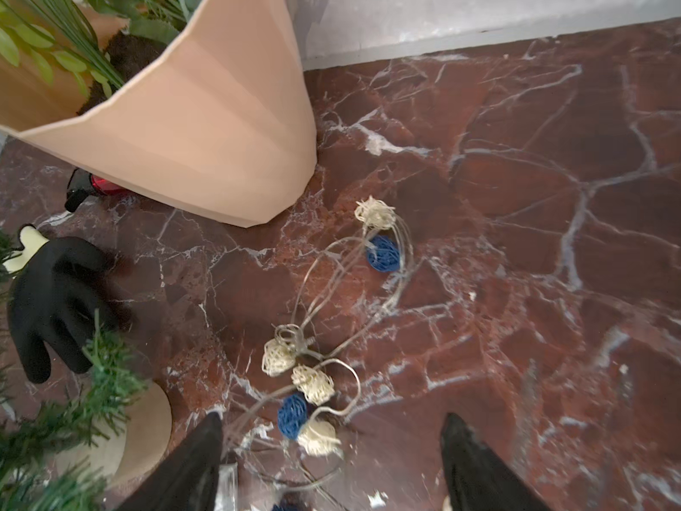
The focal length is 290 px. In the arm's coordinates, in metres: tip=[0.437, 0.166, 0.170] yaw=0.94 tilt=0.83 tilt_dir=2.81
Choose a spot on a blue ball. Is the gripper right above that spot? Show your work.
Blue ball: at (382, 256)
Going straight down, the gripper lands at: (388, 389)
Gap right in the picture: about 0.004 m
Gap up in the picture: about 0.098 m
Picture right, in the arm's axes = (cos(yaw), sin(yaw)) = (cos(0.94), sin(0.94)) = (0.590, 0.808)
Picture up, in the arm's axes = (-sin(yaw), cos(yaw)) = (-0.808, 0.590)
Move = gap right * picture right + gap up * picture up = 0.004 * (0.590, 0.808) + 0.098 * (-0.808, 0.590) = (-0.077, 0.061) m
Goal = tip + move = (0.437, 0.166) + (-0.077, 0.061) = (0.360, 0.227) m
Distance to move = sqrt((-0.077)^2 + 0.061^2) = 0.098 m
Lined up (within 0.02 m)? 0.098 >= 0.02, so no
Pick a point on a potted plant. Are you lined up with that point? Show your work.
Potted plant: at (202, 133)
Going straight down, the gripper lands at: (388, 389)
Gap right in the picture: about -0.082 m
Gap up in the picture: about 0.137 m
Picture right, in the arm's axes = (cos(yaw), sin(yaw)) = (cos(0.94), sin(0.94)) = (0.590, 0.808)
Picture up, in the arm's axes = (-sin(yaw), cos(yaw)) = (-0.808, 0.590)
Move = gap right * picture right + gap up * picture up = -0.082 * (0.590, 0.808) + 0.137 * (-0.808, 0.590) = (-0.159, 0.015) m
Goal = tip + move = (0.437, 0.166) + (-0.159, 0.015) = (0.278, 0.181) m
Distance to move = sqrt((-0.159)^2 + 0.015^2) = 0.160 m
Lined up (within 0.02 m)? 0.160 >= 0.02, so no
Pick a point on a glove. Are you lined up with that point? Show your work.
Glove: at (53, 297)
Going straight down, the gripper lands at: (388, 389)
Gap right in the picture: about -0.374 m
Gap up in the picture: about 0.081 m
Picture right, in the arm's axes = (cos(yaw), sin(yaw)) = (cos(0.94), sin(0.94)) = (0.590, 0.808)
Picture up, in the arm's axes = (-sin(yaw), cos(yaw)) = (-0.808, 0.590)
Move = gap right * picture right + gap up * picture up = -0.374 * (0.590, 0.808) + 0.081 * (-0.808, 0.590) = (-0.286, -0.254) m
Goal = tip + move = (0.437, 0.166) + (-0.286, -0.254) = (0.151, -0.088) m
Distance to move = sqrt((-0.286)^2 + (-0.254)^2) = 0.383 m
Lined up (within 0.02 m)? 0.383 >= 0.02, so no
